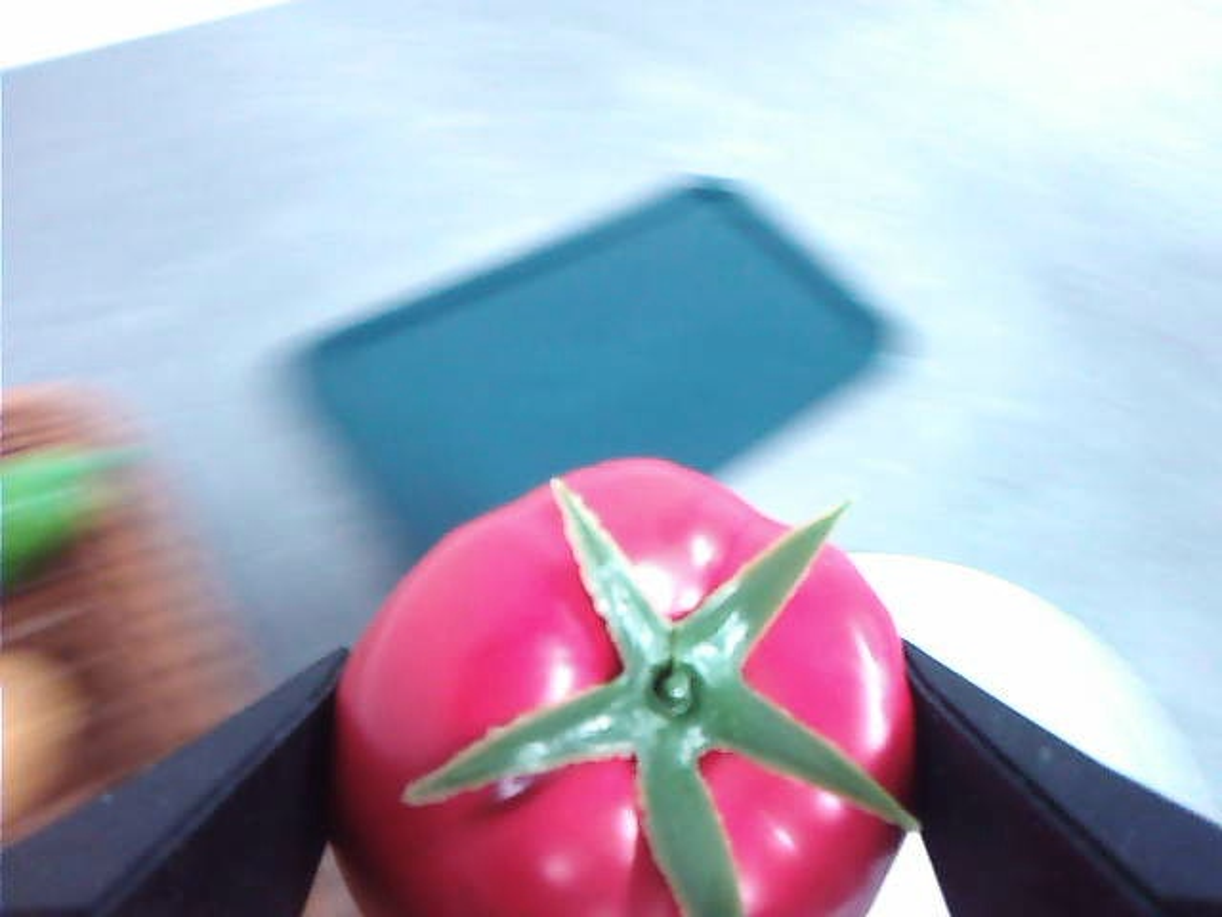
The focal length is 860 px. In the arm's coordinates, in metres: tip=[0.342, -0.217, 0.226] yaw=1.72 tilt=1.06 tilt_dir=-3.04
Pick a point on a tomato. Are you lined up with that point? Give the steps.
Tomato: pixel (631, 709)
Where the gripper would land if lowered vertically: (632, 667)
Gap right in the picture: about -0.002 m
Gap up in the picture: about -0.021 m
Picture right, in the arm's axes = (cos(yaw), sin(yaw)) = (cos(1.72), sin(1.72)) = (-0.149, 0.989)
Picture up, in the arm's axes = (-sin(yaw), cos(yaw)) = (-0.989, -0.149)
Move = gap right * picture right + gap up * picture up = -0.002 * (-0.149, 0.989) + (-0.021) * (-0.989, -0.149) = (0.021, 0.001) m
Goal = tip + move = (0.342, -0.217) + (0.021, 0.001) = (0.363, -0.216) m
Distance to move = sqrt(0.021^2 + 0.001^2) = 0.021 m
Lined up (within 0.02 m)? 0.021 >= 0.02, so no
